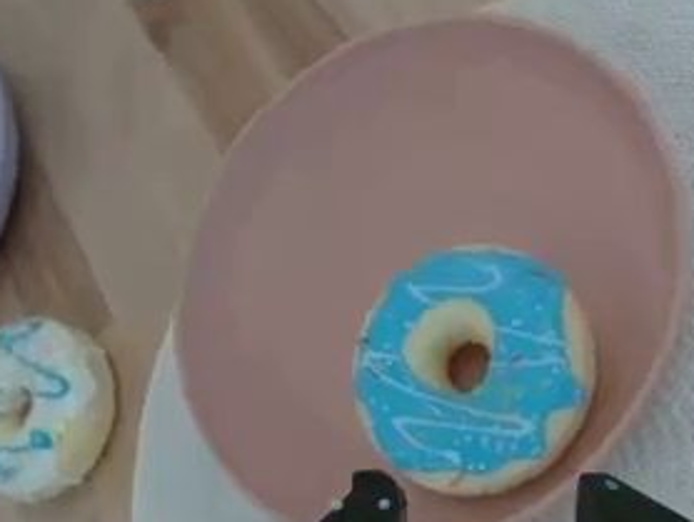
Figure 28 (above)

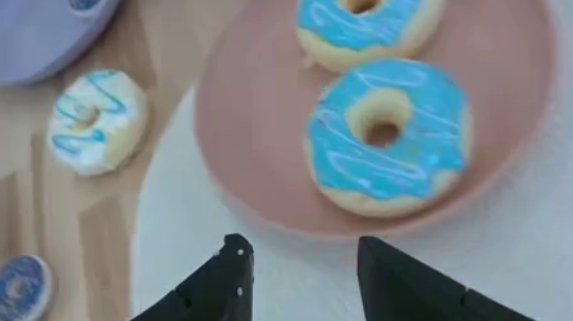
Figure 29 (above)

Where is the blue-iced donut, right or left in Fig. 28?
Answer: Right
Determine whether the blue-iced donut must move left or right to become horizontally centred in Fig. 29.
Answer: Left
